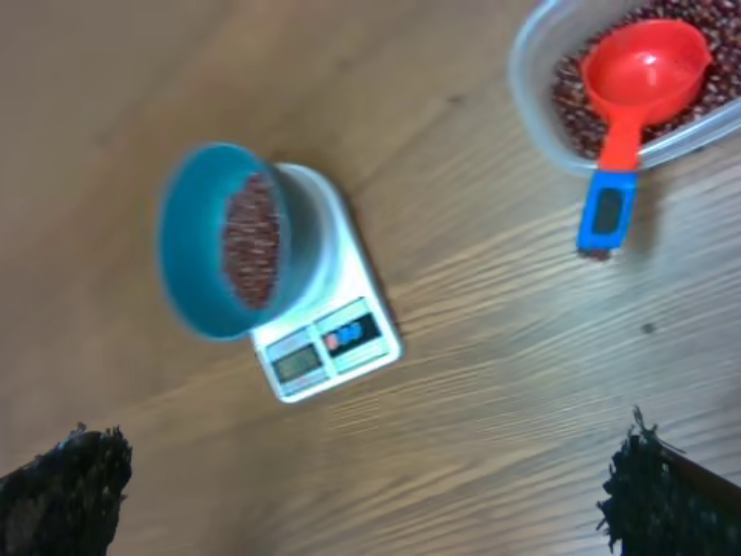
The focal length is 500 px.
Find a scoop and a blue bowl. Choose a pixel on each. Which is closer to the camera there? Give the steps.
Scoop: at (647, 62), depth ≈ 30.6 cm
Blue bowl: at (212, 175), depth ≈ 46.8 cm
Depths: 30.6 < 46.8
Closer to the camera: scoop
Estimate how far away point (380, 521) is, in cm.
46.7
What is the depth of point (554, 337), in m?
0.376
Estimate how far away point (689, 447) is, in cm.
33.1
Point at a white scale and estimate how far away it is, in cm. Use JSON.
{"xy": [328, 340], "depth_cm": 47.1}
